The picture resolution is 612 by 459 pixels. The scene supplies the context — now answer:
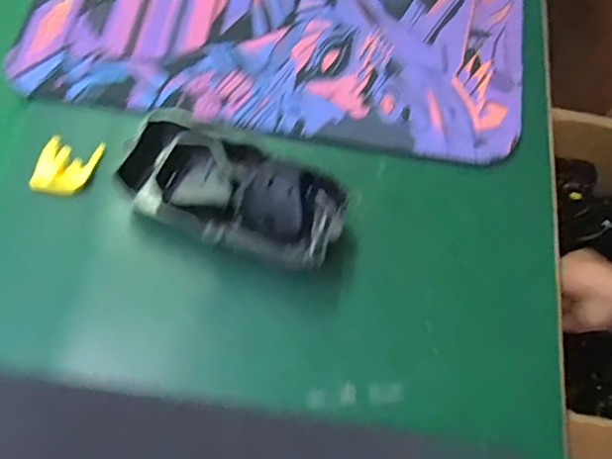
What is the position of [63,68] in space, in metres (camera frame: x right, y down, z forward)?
(-0.140, -0.093, 0.319)

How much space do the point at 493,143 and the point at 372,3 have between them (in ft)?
0.39

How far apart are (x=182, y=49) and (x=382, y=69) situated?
12.0cm

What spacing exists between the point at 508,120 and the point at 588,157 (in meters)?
0.58

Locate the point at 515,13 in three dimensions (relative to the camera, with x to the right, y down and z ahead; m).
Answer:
(0.131, -0.136, 0.347)

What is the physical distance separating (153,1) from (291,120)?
0.12m

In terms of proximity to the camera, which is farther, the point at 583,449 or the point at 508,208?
the point at 583,449

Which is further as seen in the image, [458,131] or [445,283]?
[458,131]

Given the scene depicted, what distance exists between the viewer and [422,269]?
0.936 ft

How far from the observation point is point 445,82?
1.073ft

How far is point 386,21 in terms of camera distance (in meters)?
0.34

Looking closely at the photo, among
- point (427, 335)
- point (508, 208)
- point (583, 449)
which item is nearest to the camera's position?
point (427, 335)

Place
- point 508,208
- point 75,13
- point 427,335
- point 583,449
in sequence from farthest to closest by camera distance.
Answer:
1. point 583,449
2. point 75,13
3. point 508,208
4. point 427,335

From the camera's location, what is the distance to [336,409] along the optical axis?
10.24 inches

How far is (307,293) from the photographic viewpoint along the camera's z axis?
0.28 meters

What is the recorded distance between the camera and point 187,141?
0.28 meters

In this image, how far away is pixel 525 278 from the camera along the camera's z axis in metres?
0.28

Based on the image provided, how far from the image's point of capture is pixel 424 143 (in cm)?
30.9

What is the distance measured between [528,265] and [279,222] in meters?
0.13

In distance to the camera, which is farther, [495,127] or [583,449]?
[583,449]

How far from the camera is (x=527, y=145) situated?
0.32 m

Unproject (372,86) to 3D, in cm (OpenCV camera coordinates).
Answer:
(3.9, -8.4, 32.4)

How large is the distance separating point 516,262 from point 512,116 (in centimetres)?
9.0
